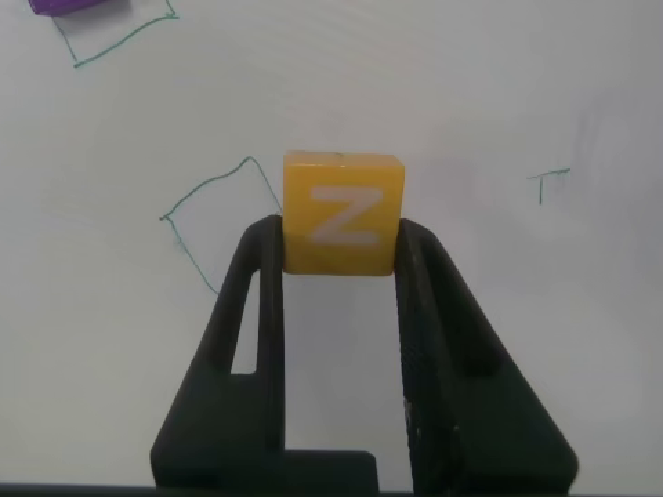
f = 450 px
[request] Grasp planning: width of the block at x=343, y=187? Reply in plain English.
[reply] The block at x=343, y=187: about 0.030 m.
